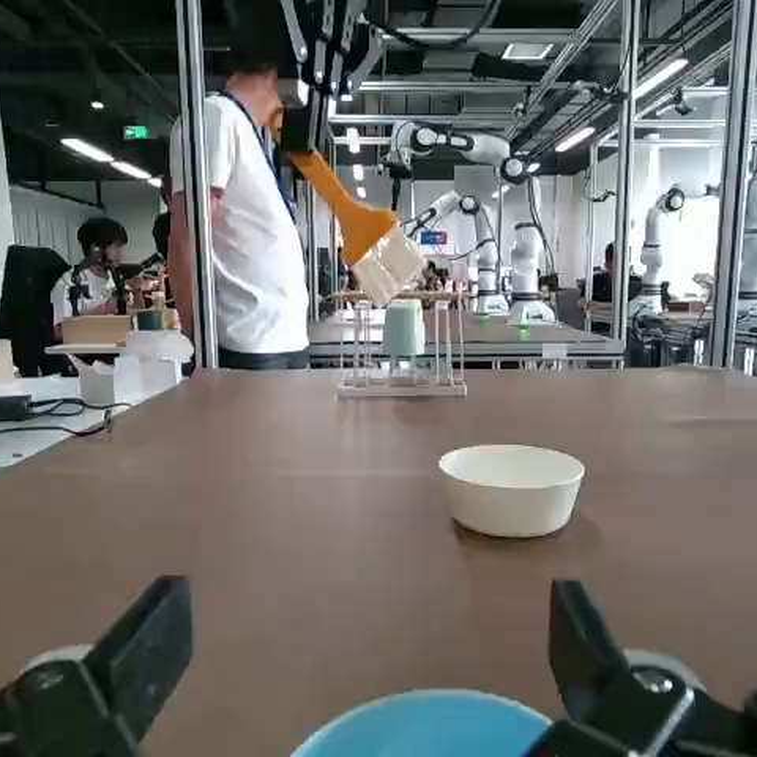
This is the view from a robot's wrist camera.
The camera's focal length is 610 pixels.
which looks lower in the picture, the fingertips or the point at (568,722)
The point at (568,722) is lower in the picture.
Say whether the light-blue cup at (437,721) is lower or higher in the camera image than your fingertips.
In the camera image, the light-blue cup at (437,721) appears lower than the fingertips.
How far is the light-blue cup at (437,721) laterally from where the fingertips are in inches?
For the fingers to line up with the light-blue cup at (437,721), the hand should shift 0.6in to the right.
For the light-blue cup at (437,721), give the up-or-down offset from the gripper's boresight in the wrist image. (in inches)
Looking through the wrist camera, the vertical separation between the gripper's forward line and the light-blue cup at (437,721) is 1.5in down.
